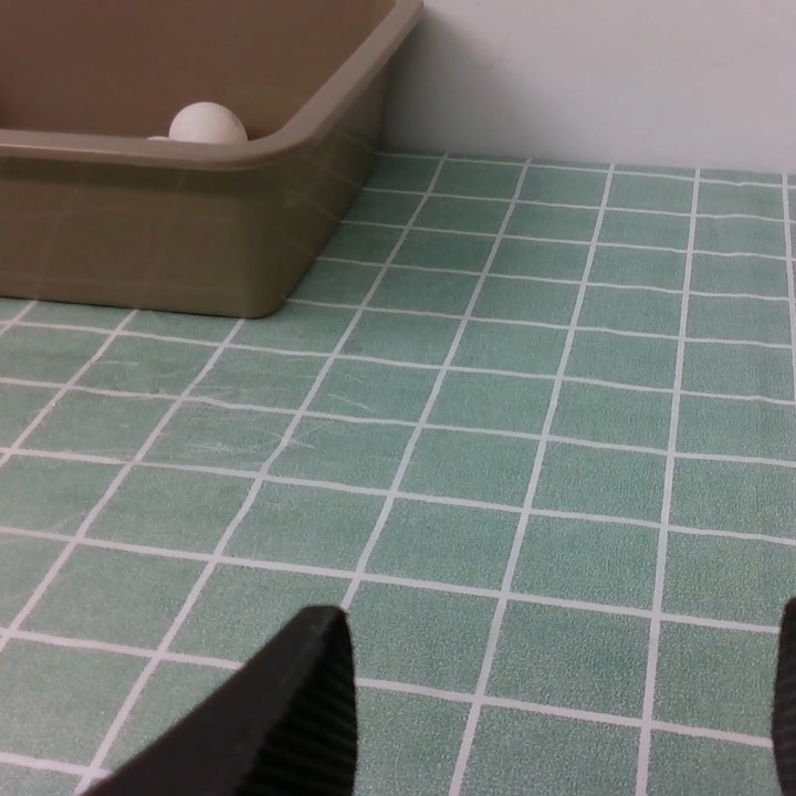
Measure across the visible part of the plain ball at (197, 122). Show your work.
Actual size ≈ 3.5 cm
Edge pixels: (171, 122), (241, 122)
Size in the image = 241 - 171 = 70 px
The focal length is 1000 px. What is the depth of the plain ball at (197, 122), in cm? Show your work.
Depth = focal length × actual size / size in the image = 1000 × 3.5 / 70 = 50.0 cm
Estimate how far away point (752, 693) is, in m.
0.289
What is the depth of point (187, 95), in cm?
56.8
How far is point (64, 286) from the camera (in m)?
0.443
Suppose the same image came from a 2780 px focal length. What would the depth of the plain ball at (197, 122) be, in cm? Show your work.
Depth = focal length × actual size / size in the image = 2780 × 3.5 / 70 = 139.0 cm
